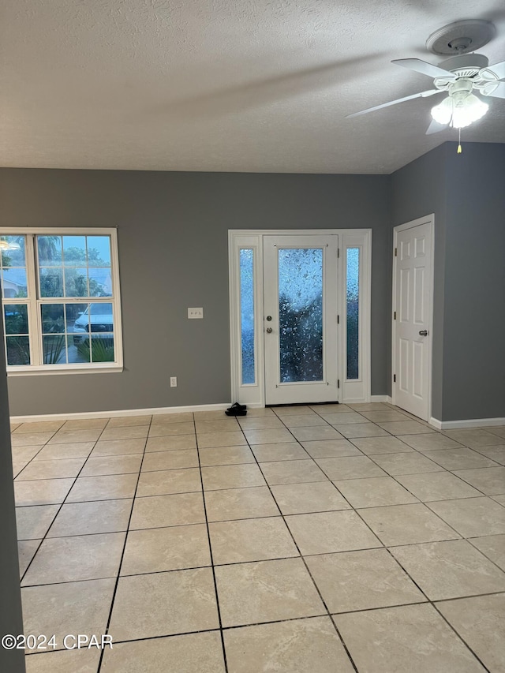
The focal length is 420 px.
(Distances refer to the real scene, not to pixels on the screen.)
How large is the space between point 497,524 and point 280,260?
10.5 feet

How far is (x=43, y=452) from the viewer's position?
138 inches

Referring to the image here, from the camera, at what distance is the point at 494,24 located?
2080 mm

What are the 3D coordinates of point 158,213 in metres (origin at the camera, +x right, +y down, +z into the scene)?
(-0.99, -1.29, 4.42)

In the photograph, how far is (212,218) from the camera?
450 cm

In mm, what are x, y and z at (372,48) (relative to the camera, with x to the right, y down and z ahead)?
(645, -1553, 2273)

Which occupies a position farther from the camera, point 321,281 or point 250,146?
point 321,281

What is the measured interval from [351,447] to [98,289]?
117 inches

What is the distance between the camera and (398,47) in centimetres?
227

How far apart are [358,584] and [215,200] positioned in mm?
3766

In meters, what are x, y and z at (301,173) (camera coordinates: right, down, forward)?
(0.54, -1.77, 4.59)

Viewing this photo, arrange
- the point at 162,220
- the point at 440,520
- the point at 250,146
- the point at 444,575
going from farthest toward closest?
1. the point at 162,220
2. the point at 250,146
3. the point at 440,520
4. the point at 444,575

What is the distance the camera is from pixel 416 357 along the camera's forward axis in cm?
429

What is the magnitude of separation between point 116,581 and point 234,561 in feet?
1.76

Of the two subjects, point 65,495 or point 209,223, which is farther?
point 209,223

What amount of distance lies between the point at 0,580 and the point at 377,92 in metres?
3.17

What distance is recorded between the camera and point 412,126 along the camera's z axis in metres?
3.34

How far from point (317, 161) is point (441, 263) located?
61.5 inches

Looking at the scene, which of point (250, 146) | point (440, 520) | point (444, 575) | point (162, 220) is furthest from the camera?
point (162, 220)

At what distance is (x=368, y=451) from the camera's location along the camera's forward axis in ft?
11.1

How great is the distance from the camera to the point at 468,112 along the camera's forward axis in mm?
2254

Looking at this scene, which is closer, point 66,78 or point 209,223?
point 66,78

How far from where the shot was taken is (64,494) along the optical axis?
2740 millimetres
